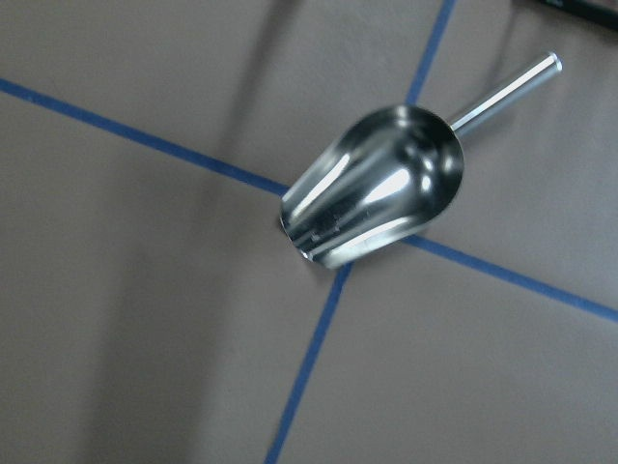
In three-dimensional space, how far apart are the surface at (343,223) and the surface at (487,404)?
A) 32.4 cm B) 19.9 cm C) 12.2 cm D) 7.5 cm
B
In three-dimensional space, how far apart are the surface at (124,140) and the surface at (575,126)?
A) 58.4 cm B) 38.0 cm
B
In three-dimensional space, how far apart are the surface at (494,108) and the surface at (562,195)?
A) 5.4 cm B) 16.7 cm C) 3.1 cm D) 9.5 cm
D
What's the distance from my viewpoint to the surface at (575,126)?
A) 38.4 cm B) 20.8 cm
A
